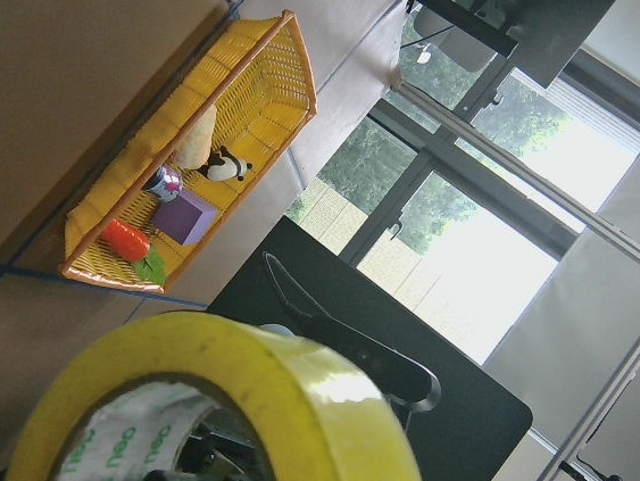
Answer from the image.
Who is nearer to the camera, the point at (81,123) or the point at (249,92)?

point at (81,123)

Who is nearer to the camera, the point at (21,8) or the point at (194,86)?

point at (21,8)

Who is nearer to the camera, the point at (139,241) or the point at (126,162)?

point at (126,162)

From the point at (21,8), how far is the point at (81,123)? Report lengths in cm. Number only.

15.2

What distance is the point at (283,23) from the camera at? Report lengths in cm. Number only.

62.1

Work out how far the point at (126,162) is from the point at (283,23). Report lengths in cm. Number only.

24.3

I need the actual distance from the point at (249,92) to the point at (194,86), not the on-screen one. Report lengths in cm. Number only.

17.7

